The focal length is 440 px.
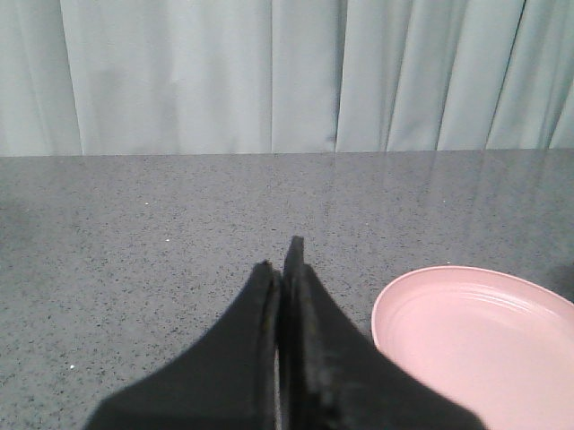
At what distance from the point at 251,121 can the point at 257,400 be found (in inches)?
28.04

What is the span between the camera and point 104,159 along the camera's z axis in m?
0.739

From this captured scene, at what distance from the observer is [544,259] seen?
1.645ft

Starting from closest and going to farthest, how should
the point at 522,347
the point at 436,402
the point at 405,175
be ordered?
the point at 436,402 < the point at 522,347 < the point at 405,175

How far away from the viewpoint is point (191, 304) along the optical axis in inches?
16.57

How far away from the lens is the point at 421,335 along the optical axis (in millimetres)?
386

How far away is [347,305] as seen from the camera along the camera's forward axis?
421 mm

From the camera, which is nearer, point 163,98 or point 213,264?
point 213,264

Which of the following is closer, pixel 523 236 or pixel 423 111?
pixel 523 236

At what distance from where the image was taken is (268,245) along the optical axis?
51.4 cm

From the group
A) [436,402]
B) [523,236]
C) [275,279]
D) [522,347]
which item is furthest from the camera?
[523,236]

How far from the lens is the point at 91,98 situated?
703 millimetres

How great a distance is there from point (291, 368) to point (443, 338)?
332 mm

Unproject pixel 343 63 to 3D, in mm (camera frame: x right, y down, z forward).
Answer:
(91, -214, 715)

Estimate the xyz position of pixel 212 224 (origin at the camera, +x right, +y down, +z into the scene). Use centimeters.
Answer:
(-9.6, 3.7, 55.5)

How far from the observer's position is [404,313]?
0.403m

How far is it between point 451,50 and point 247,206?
1.473 ft

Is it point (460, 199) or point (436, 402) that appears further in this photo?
point (460, 199)

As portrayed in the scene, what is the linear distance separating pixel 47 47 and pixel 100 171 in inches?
7.79

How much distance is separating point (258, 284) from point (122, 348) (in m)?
0.313

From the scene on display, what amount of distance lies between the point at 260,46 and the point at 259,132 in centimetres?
14.3

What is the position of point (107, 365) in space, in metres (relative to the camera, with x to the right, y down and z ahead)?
(-0.144, 0.136, 0.355)

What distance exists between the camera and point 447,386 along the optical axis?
0.340 m
